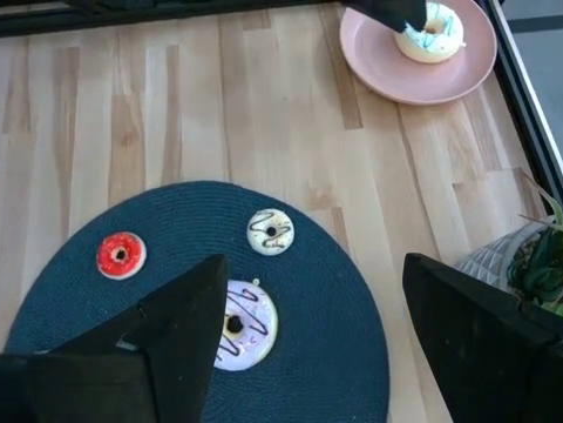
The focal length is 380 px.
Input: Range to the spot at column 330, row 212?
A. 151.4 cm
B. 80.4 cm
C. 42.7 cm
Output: C
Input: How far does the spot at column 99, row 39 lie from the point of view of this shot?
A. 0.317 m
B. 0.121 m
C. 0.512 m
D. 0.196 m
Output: C
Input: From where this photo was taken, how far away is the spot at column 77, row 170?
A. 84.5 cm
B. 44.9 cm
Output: B
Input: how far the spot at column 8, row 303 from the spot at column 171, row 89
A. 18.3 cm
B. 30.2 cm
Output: B
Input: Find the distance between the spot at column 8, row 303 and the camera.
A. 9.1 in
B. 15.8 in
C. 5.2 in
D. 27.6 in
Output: B
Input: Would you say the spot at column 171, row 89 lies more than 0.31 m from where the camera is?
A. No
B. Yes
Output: B
